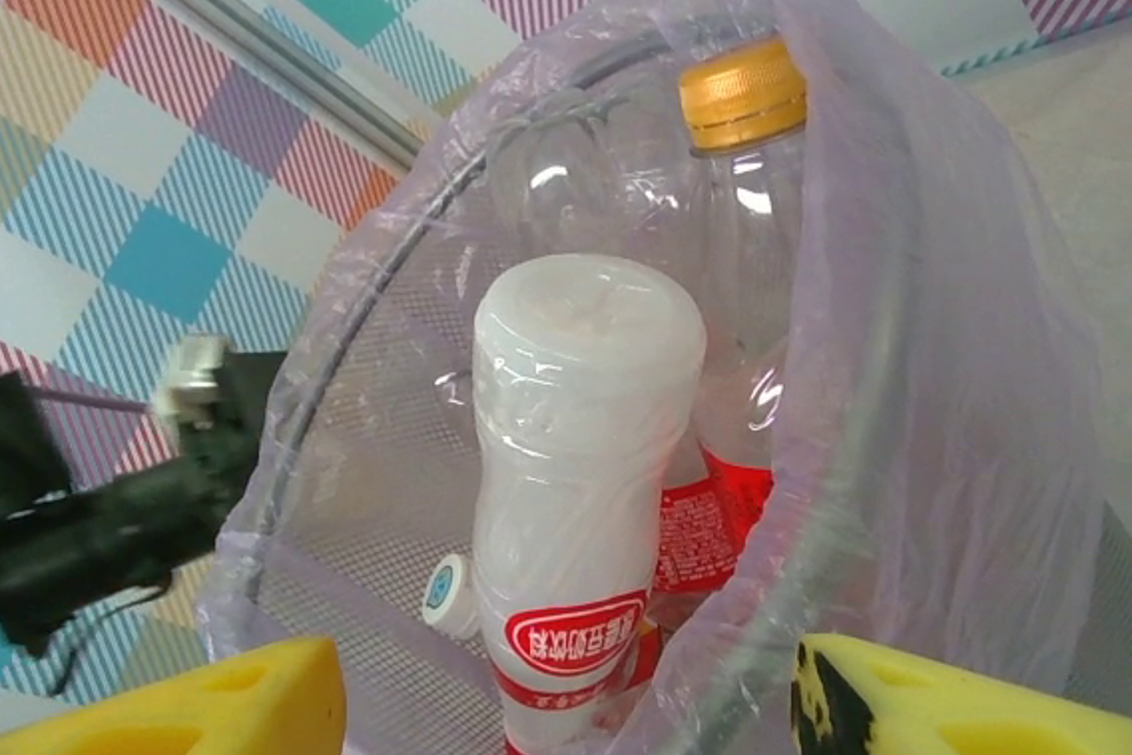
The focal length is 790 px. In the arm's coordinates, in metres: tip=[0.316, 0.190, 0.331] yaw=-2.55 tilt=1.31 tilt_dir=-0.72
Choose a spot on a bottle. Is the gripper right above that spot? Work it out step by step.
Bottle: pixel (742, 98)
Spot straight below the gripper: (738, 749)
Gap right in the picture ≈ 0.035 m
Gap up in the picture ≈ 0.125 m
Picture right, in the arm's axes = (cos(yaw), sin(yaw)) = (cos(-2.55), sin(-2.55)) = (-0.830, -0.558)
Picture up, in the arm's axes = (-sin(yaw), cos(yaw)) = (0.558, -0.830)
Move = gap right · picture right + gap up · picture up = 0.035 · (-0.830, -0.558) + 0.125 · (0.558, -0.830) = (0.041, -0.123) m
Goal = tip + move = (0.316, 0.190) + (0.041, -0.123) = (0.357, 0.067) m
Length of the move = √(0.041² + (-0.123)²) = 0.130 m
Lined up (within 0.02 m)? 0.130 ≥ 0.02, so no
